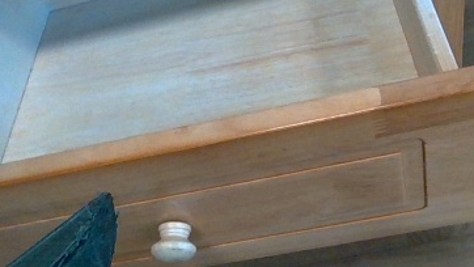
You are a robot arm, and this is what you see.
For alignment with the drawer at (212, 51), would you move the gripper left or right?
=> Left
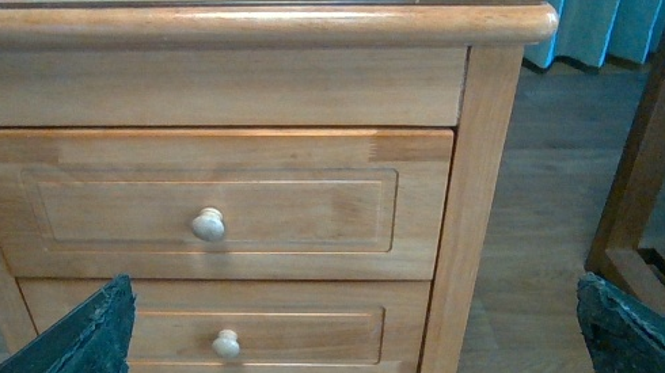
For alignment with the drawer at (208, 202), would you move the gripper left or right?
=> Left
